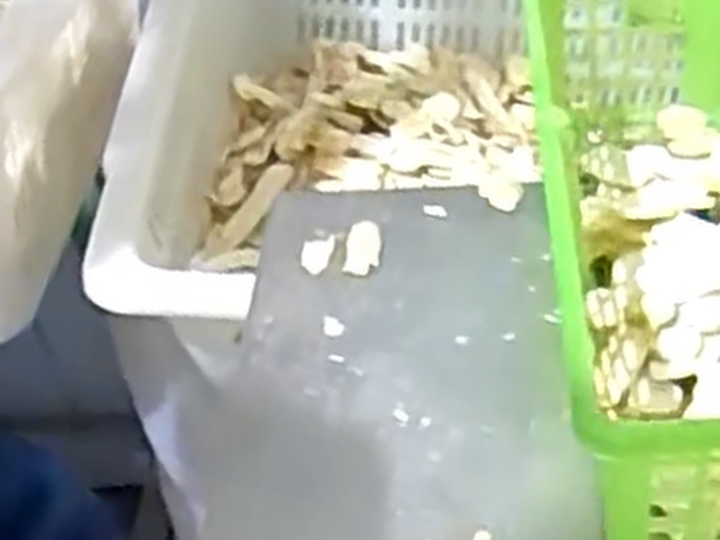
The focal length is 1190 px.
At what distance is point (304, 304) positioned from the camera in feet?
1.763

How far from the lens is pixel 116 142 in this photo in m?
0.702

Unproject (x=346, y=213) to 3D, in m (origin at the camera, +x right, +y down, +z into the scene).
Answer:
(-0.006, -0.027, 0.587)

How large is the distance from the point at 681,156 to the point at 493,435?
19.2 cm

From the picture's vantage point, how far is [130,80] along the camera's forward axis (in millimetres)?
713

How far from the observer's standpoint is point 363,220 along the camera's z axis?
0.577 m

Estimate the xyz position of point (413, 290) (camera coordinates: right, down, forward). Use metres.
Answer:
(0.024, 0.009, 0.536)

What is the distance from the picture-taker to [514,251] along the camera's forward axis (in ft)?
1.784

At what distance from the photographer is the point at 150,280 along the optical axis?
2.097ft

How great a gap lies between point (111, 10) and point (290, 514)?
459 millimetres

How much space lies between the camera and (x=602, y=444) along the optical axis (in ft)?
1.066

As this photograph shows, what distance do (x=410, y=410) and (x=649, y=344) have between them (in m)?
0.100

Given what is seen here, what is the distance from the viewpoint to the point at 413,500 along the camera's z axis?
449 millimetres

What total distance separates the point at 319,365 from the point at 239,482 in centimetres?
7.2

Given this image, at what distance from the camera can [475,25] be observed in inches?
35.97

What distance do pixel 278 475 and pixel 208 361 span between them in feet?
0.883

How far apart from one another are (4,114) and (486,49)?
1.371ft

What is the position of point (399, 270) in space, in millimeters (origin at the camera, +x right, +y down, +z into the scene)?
(18, 0, 547)
